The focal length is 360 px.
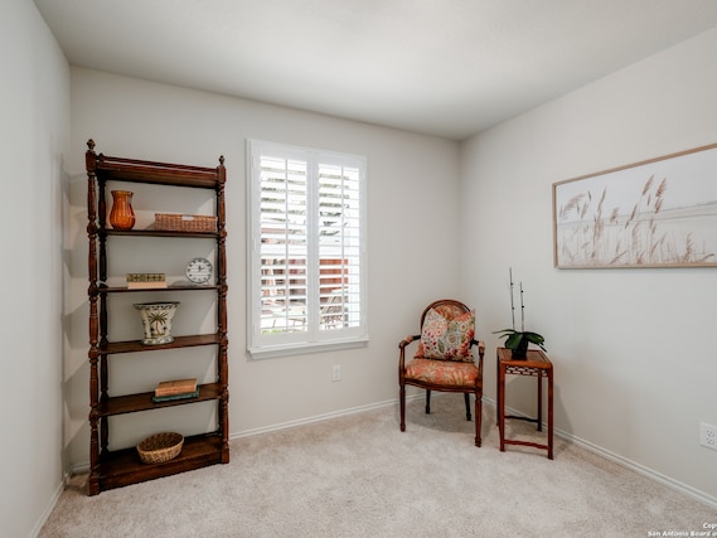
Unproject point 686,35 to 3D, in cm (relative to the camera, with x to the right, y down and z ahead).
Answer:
(185, -132, 206)

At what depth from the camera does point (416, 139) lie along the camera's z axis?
3.57 meters

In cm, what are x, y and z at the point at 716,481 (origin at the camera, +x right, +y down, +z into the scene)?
(194, 116, 199)

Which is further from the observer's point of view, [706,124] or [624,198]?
[624,198]

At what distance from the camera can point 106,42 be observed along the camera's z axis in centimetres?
205

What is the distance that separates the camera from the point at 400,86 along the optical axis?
2.62m

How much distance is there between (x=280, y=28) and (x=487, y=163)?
7.52 ft

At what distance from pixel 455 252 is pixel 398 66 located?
79.4 inches

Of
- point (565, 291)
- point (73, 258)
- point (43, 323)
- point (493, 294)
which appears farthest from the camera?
point (493, 294)

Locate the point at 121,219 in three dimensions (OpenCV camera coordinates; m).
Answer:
(-1.46, -0.30, 2.19)

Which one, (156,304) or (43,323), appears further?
(156,304)

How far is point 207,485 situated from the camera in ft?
7.03

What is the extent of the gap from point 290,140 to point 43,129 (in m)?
1.57

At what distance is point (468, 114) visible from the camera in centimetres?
312

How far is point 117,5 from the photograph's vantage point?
1766 mm

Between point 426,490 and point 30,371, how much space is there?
85.6 inches

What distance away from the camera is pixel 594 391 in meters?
2.59

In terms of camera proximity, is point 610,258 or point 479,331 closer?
point 610,258

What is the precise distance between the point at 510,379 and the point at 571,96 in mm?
2366

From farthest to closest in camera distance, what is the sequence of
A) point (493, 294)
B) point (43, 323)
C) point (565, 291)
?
point (493, 294) → point (565, 291) → point (43, 323)

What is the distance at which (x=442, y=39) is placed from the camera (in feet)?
6.81

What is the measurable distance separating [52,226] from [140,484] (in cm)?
161

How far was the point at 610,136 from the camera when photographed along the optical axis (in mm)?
2475
